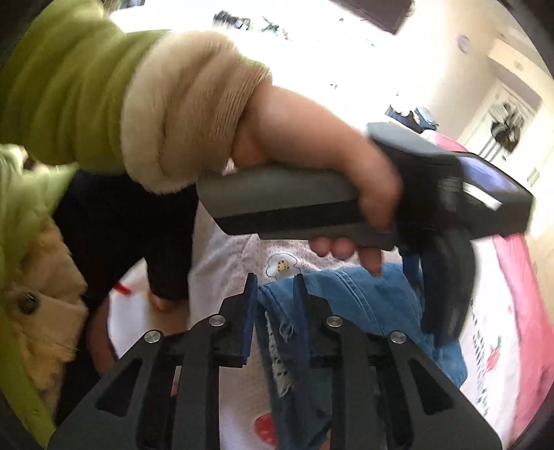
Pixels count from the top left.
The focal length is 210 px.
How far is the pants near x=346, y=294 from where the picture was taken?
About 14.6 centimeters.

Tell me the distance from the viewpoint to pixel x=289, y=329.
About 12.1 centimeters.

